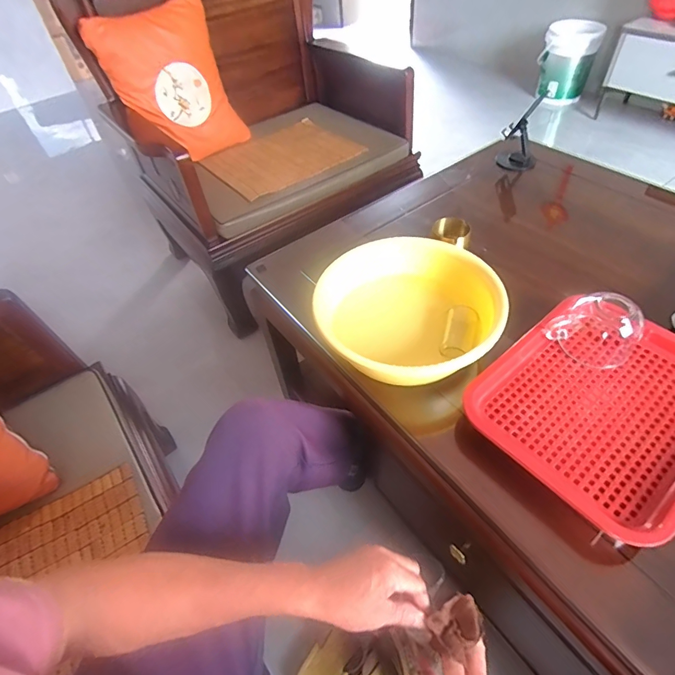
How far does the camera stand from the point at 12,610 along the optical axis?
0.979ft

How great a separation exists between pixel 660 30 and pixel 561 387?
2.097 meters

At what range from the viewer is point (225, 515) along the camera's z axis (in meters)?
0.534

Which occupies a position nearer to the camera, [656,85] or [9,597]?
[9,597]

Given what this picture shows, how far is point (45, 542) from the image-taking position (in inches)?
25.42

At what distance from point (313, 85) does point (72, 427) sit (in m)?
1.465

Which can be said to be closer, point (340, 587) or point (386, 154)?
point (340, 587)

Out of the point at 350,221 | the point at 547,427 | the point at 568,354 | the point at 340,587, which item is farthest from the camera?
the point at 350,221

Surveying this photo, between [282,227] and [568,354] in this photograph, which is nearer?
[568,354]

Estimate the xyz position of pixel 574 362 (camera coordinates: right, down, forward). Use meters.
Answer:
(0.355, 0.037, 0.628)

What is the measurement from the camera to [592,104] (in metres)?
2.276

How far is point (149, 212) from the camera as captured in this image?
1.776 meters

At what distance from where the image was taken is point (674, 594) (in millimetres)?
479

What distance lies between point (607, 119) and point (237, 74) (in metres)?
1.947

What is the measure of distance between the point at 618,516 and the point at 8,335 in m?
1.003

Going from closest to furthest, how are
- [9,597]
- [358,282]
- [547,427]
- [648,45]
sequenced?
[9,597] → [547,427] → [358,282] → [648,45]

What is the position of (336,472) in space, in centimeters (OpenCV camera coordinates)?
(-0.2, 25.5, 79.1)

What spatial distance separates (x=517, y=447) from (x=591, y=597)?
0.199 meters

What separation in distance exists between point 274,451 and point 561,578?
1.351ft

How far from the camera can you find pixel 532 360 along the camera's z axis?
63.0cm

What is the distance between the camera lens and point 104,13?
1.216m

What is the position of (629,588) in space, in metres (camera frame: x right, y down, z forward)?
(0.351, 0.301, 0.504)

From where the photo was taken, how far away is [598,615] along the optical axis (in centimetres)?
51.3
